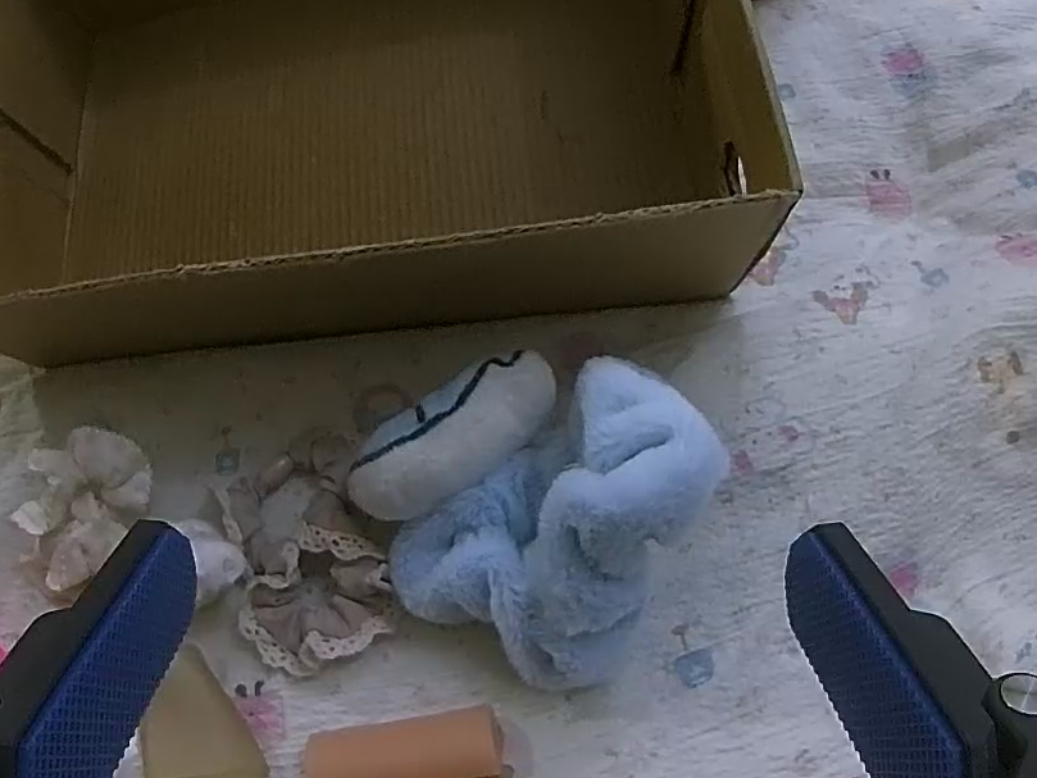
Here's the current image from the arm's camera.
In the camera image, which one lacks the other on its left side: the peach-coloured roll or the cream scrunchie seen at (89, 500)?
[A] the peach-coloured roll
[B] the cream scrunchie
B
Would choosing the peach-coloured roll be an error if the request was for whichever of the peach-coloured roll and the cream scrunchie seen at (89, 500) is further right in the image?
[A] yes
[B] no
B
